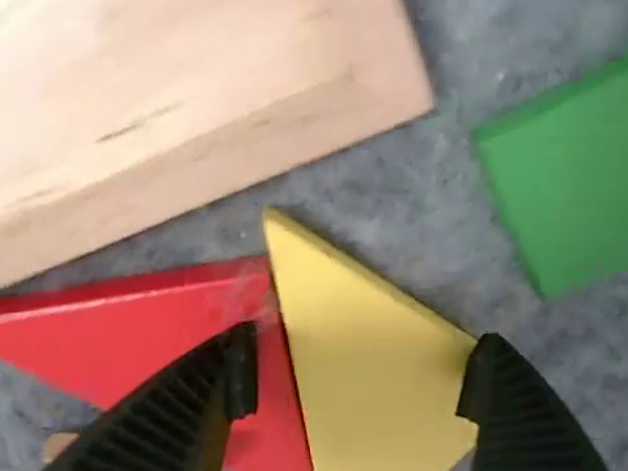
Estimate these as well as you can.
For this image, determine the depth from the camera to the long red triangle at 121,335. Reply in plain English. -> The long red triangle at 121,335 is at a depth of 4.8 inches.
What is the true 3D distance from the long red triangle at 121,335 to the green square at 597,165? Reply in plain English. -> Straight-line distance, the long red triangle at 121,335 to the green square at 597,165: 3.8 inches.
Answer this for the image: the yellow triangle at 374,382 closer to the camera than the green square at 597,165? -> no
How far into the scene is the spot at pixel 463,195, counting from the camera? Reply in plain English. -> From the viewpoint of this photo, the spot at pixel 463,195 is 4.7 inches away.
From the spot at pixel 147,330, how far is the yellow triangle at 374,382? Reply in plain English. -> From the spot at pixel 147,330 to the yellow triangle at 374,382 it is 2.0 inches.
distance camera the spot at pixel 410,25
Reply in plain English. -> The distance between the lens and the spot at pixel 410,25 is 4.2 inches.
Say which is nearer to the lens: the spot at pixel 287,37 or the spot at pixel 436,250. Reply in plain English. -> Looking at the spot at pixel 287,37 and the spot at pixel 436,250, what sits nearer the lens is the spot at pixel 287,37.
